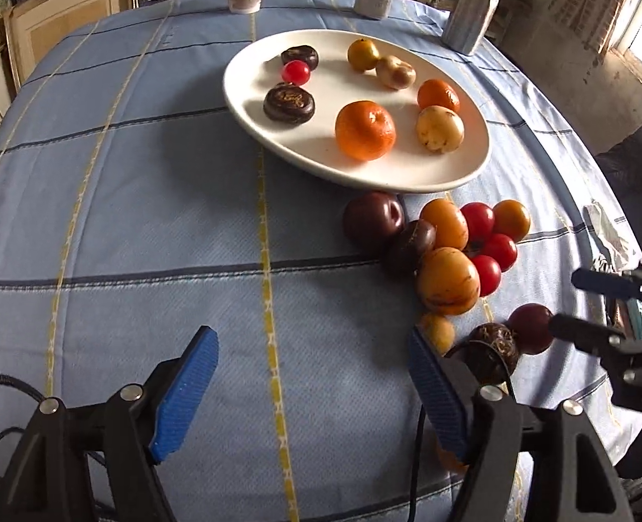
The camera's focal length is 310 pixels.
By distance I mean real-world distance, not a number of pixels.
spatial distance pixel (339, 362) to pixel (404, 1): 70.5 cm
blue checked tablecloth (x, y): (114, 223)
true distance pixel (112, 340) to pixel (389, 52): 40.4 cm
